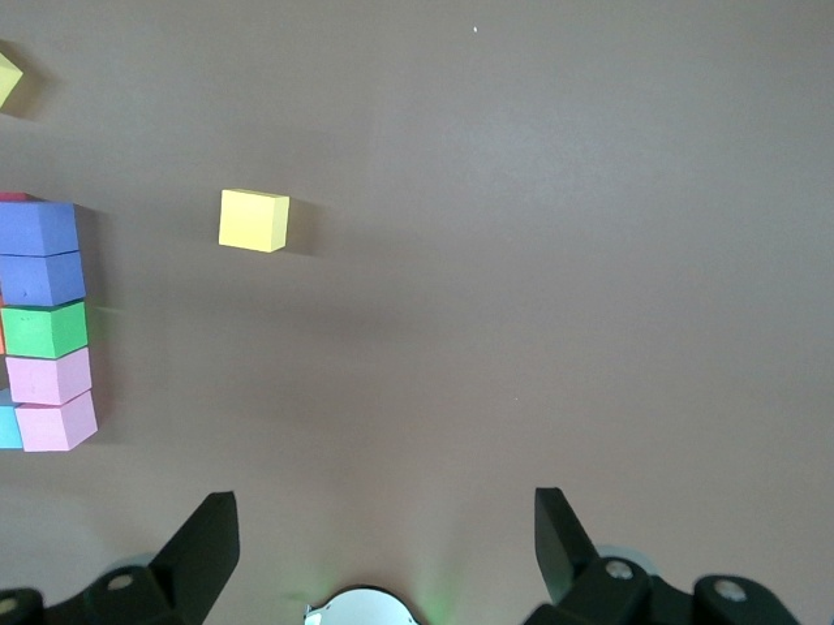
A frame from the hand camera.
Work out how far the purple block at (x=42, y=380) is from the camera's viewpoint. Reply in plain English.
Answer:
The camera is separated from the purple block at (x=42, y=380) by 0.625 meters.
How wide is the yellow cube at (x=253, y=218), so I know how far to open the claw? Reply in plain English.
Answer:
The physical width of the yellow cube at (x=253, y=218) comes out to 0.076 meters.
